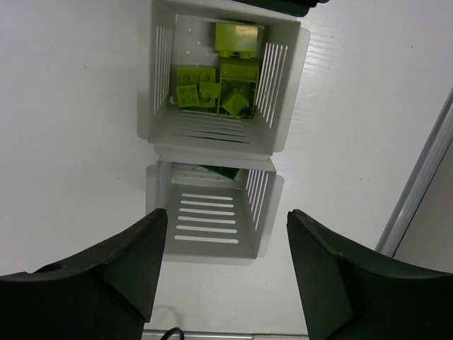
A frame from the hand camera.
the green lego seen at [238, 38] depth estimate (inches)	8.2
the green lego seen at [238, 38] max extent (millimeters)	32
